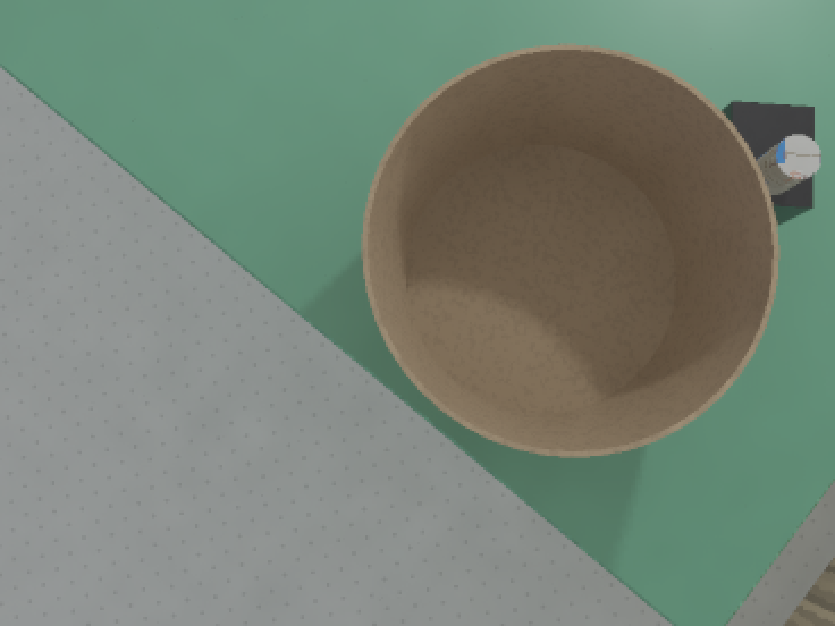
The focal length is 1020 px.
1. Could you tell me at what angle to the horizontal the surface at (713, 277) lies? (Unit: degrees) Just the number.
81
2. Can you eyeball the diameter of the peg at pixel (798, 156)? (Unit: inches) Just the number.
1
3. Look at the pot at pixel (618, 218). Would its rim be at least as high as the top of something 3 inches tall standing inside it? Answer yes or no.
Yes
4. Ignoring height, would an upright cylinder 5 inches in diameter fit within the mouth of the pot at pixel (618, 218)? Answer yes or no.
Yes
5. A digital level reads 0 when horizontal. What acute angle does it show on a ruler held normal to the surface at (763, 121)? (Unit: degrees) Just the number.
90
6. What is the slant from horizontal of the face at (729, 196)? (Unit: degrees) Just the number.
83
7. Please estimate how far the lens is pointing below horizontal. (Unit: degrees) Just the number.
85
